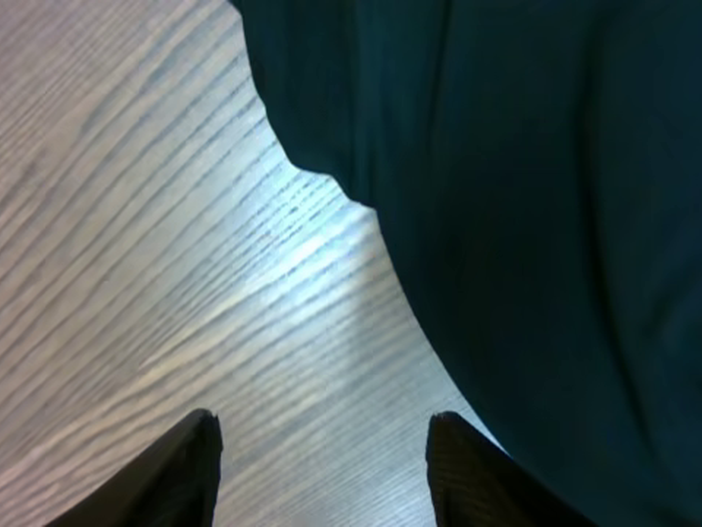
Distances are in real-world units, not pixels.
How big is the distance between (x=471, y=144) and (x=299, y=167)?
79 mm

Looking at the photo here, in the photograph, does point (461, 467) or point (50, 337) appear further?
point (50, 337)

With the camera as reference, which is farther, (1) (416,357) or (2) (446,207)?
(1) (416,357)

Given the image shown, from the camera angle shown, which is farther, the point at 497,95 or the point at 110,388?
the point at 110,388

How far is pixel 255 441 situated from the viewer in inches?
10.09

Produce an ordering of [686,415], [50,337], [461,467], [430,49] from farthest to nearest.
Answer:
[50,337] → [686,415] → [430,49] → [461,467]

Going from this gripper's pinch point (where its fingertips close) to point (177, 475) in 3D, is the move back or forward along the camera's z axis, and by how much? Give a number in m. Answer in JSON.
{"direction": "back", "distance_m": 0.026}

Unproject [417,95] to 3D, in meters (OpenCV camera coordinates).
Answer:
(0.028, -0.072, 0.204)

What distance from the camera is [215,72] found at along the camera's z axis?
22.2cm

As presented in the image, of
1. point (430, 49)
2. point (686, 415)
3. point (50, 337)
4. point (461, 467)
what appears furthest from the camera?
point (50, 337)

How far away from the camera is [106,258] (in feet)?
0.795

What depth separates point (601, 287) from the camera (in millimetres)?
220

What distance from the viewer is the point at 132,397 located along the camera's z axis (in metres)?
0.256

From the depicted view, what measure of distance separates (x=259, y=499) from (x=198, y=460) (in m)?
0.209

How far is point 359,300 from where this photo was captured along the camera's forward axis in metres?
0.238

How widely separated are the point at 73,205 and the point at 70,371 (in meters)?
0.093

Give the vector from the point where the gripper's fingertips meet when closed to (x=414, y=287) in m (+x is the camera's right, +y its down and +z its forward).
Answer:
(0.036, -0.023, 0.132)

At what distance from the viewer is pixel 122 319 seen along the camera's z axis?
24.8 cm

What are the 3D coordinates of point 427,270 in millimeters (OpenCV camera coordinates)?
(35, 3, 225)

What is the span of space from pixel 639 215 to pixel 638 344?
58 millimetres

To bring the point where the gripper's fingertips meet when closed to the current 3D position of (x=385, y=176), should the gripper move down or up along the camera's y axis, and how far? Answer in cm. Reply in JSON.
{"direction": "up", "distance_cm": 7.4}

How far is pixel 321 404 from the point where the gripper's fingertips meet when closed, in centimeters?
16.0

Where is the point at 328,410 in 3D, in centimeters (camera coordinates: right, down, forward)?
(-1.2, 7.7, 25.0)

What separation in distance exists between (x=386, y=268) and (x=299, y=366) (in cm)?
6.9

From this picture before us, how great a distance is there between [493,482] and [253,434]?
0.213 metres

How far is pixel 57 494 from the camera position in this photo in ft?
0.891

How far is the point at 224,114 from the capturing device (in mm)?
225
